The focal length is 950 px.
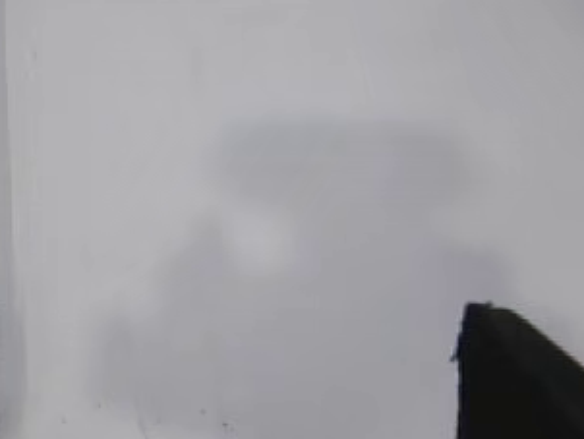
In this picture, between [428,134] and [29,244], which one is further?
[428,134]

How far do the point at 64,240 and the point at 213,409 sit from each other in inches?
3.45

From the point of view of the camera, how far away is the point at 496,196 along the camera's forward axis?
15.07 inches

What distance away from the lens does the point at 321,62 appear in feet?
1.366

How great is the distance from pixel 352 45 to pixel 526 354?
1.087ft

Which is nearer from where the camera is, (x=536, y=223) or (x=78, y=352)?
(x=78, y=352)

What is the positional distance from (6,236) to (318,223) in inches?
4.71

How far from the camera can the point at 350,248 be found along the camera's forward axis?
0.364 meters

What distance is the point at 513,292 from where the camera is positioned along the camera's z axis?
0.359 m

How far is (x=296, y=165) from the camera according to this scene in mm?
384

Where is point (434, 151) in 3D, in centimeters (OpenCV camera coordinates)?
(5.8, -2.8, 39.3)

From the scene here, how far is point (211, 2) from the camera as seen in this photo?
432 mm

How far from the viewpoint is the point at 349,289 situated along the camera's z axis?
35.5cm

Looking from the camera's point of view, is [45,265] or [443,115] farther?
[443,115]

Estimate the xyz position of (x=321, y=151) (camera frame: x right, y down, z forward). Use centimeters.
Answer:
(1.2, -2.8, 38.9)

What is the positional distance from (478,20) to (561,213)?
107 millimetres

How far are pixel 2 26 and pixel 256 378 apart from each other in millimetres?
200

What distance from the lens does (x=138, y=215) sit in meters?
0.366

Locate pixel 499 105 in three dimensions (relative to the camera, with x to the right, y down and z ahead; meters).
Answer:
(0.088, -0.049, 0.409)

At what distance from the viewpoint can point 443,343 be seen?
1.135 feet

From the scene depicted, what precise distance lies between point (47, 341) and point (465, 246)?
0.160 metres
